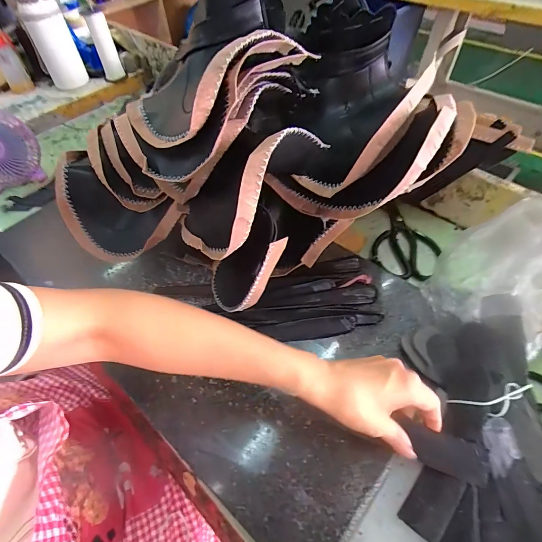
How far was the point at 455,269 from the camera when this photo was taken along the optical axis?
40.7 cm

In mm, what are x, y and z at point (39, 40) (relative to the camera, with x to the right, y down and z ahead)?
(-465, -461, 667)

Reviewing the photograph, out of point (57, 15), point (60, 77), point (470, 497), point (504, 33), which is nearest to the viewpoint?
point (470, 497)

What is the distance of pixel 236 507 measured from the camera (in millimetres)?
298

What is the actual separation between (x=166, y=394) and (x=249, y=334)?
0.14 m

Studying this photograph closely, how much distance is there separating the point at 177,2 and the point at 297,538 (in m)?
2.13

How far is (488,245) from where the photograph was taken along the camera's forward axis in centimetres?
39.3

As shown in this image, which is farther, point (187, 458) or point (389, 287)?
point (389, 287)

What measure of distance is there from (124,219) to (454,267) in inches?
15.98

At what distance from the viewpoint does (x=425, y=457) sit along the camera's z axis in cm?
31.0

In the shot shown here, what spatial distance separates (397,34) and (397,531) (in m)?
1.65

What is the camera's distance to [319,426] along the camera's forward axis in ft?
1.11

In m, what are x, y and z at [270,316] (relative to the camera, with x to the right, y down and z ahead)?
(-0.001, 0.057, 0.408)

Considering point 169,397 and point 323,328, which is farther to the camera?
point 323,328

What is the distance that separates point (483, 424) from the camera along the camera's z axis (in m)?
0.31

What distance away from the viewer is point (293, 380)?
280 millimetres

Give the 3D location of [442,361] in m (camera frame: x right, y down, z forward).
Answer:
(0.184, 0.098, 0.363)

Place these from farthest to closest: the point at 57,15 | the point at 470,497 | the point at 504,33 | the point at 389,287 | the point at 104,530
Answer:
the point at 504,33 → the point at 57,15 → the point at 389,287 → the point at 104,530 → the point at 470,497

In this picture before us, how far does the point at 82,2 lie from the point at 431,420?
3.341 feet

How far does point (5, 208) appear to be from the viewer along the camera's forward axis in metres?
0.57

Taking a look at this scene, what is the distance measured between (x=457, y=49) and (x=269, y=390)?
1834 millimetres

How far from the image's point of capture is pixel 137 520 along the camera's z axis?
369mm

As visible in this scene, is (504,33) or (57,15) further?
(504,33)
